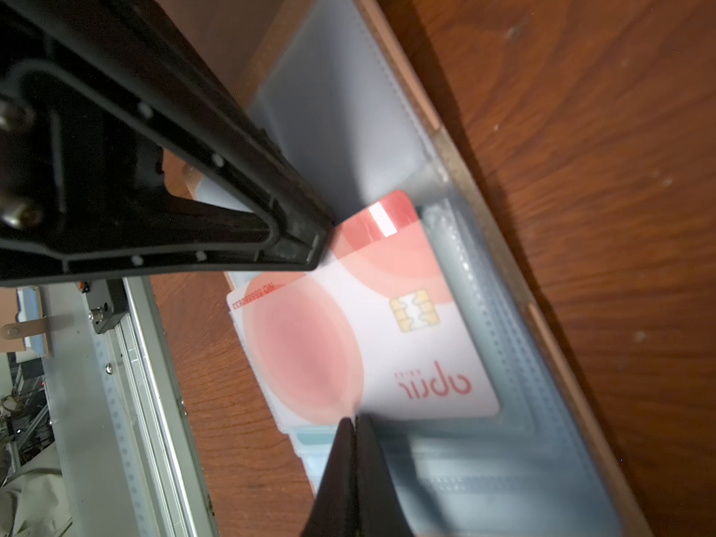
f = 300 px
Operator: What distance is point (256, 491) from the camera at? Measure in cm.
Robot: It's about 15.6cm away.
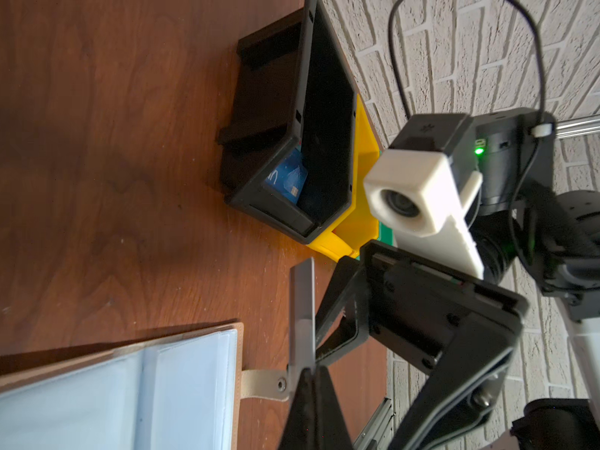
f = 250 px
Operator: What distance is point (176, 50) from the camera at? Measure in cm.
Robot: It's about 19.4cm away.
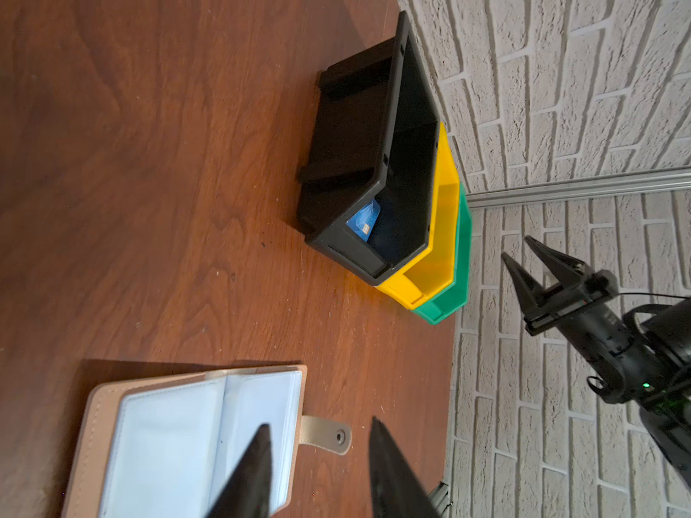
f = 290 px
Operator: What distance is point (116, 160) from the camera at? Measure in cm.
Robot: It's about 13.5cm away.
